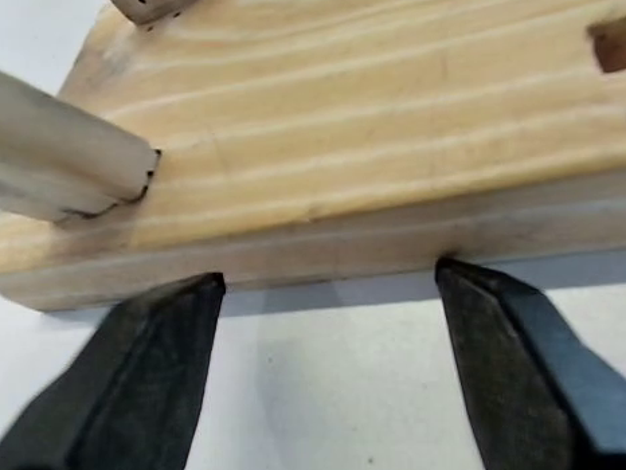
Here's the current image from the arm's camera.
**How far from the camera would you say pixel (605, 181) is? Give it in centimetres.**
7.4 cm

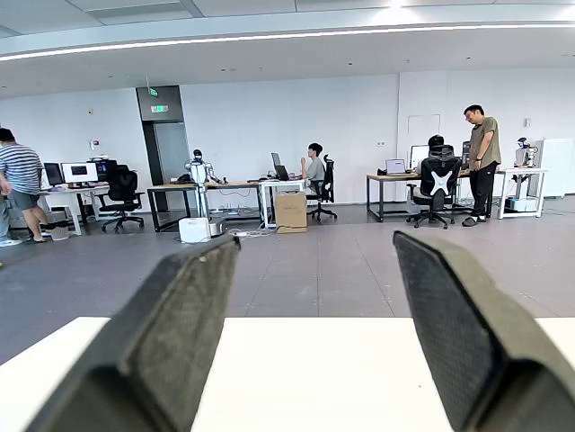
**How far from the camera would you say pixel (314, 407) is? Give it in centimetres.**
31.7 cm

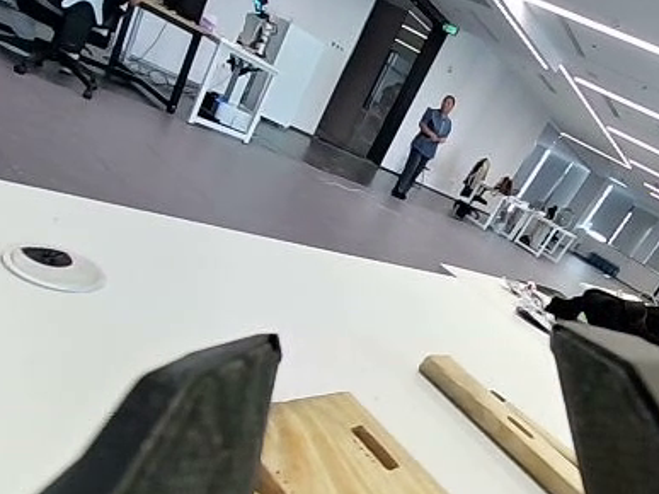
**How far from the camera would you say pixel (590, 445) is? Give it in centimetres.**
7.4 cm

